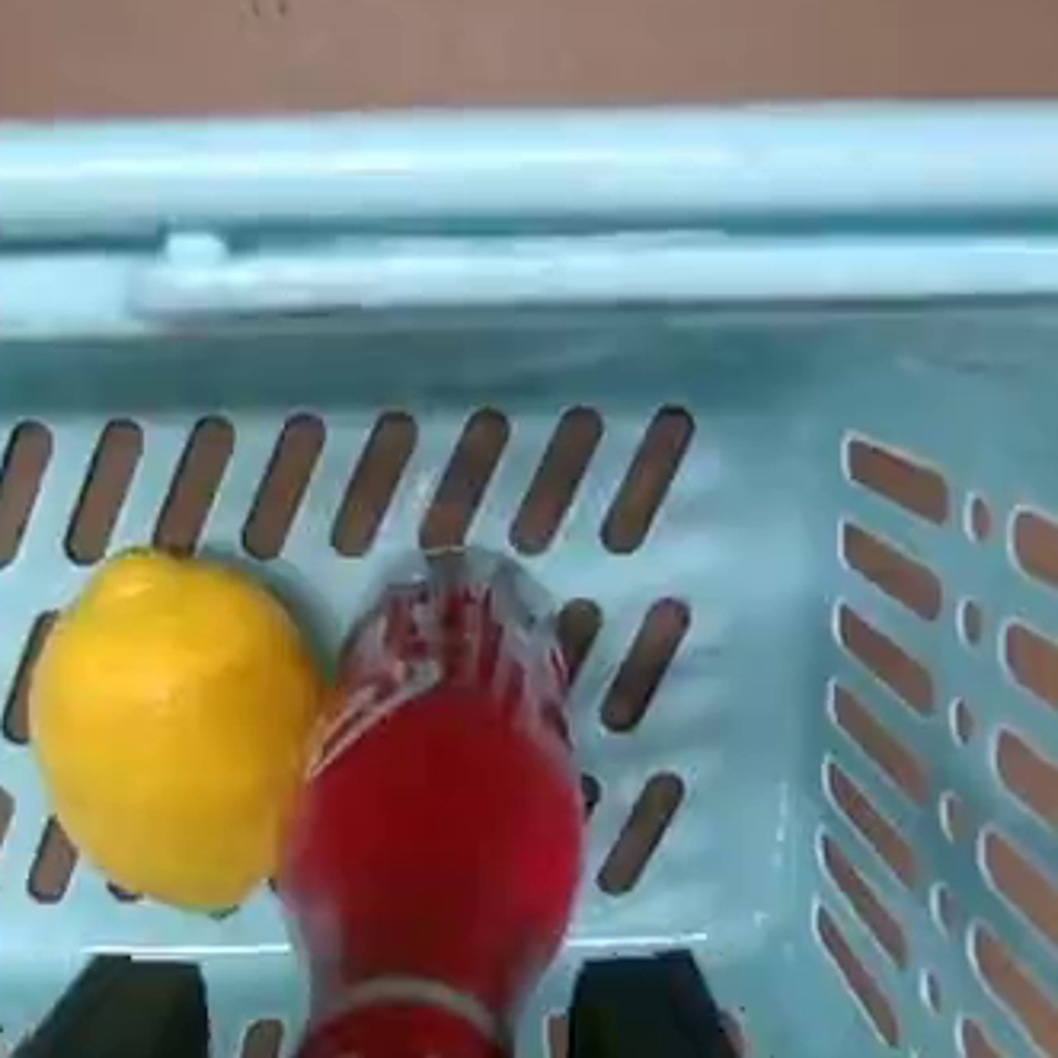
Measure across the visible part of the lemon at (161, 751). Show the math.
True span ≈ 7.6 cm
Opposite edges: (121, 887), (216, 565)
Span in the image = √((216 − 121)² + (887 − 565)²) = 336 px
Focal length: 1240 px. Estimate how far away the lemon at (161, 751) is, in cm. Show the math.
Depth = focal length × true span ÷ span in the image = 1240 × 7.6 ÷ 336 = 28.0 cm
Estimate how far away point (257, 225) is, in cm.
11.1
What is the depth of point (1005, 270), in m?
0.112
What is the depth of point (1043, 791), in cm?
19.9
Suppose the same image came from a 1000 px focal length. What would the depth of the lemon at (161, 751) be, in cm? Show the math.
Depth = focal length × true span ÷ span in the image = 1000 × 7.6 ÷ 336 = 22.6 cm
